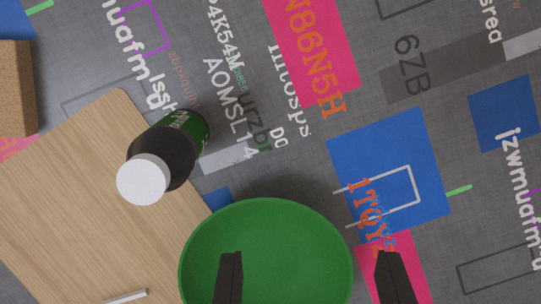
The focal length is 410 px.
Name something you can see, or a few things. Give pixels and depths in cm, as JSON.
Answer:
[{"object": "bottle", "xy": [162, 156], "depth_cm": 26.4}, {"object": "bowl", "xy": [272, 254], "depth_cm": 41.5}]

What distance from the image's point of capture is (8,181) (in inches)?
15.56

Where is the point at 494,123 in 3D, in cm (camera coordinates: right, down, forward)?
(21.4, -2.7, 39.0)

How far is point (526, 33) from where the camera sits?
14.54 inches

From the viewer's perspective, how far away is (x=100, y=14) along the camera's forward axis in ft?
1.181

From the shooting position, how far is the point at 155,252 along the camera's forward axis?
41.7 cm

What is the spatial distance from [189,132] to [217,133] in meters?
0.074

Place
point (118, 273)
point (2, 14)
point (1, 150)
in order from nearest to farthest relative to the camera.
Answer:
point (2, 14) → point (1, 150) → point (118, 273)

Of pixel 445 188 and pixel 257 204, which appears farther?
pixel 445 188

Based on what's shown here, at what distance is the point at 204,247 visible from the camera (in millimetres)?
395

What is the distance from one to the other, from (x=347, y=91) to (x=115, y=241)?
274 mm

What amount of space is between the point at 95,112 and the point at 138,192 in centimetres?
16.5

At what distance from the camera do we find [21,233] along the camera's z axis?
41.0 centimetres

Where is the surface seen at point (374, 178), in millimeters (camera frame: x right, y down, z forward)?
(103, 26, 403)

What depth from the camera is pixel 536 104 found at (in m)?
0.386

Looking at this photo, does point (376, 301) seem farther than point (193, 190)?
Yes

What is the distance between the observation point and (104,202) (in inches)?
15.84

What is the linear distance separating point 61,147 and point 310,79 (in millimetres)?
244
